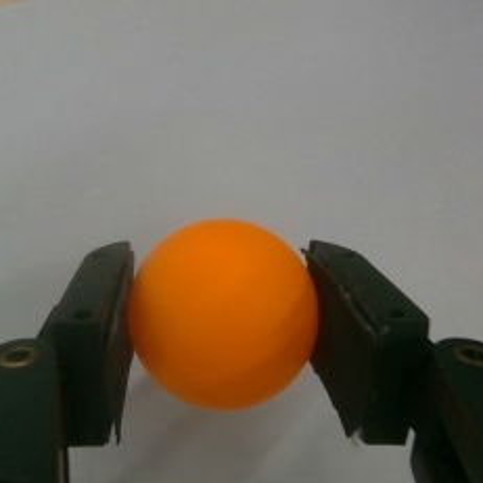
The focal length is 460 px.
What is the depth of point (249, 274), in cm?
7.3
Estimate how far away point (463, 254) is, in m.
0.180
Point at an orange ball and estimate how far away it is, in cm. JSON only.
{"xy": [222, 300], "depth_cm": 7.3}
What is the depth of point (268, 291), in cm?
7.5
